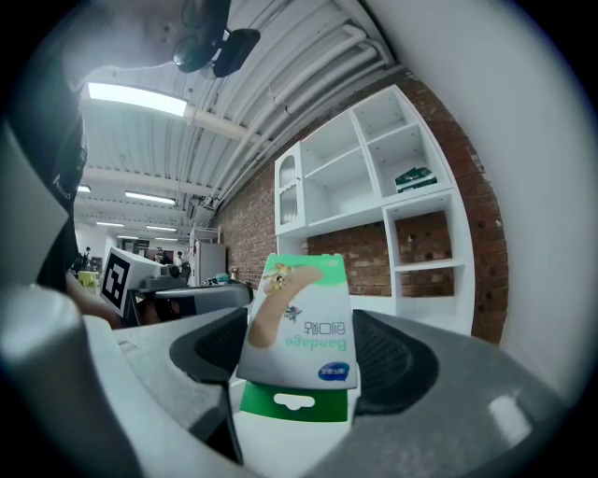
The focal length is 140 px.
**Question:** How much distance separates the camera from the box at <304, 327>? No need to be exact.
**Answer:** 80 millimeters

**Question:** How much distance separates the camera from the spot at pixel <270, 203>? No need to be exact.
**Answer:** 1799 millimeters

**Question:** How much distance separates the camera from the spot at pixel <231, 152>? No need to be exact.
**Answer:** 2151 millimeters

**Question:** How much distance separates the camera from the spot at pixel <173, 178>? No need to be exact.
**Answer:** 2490 millimeters

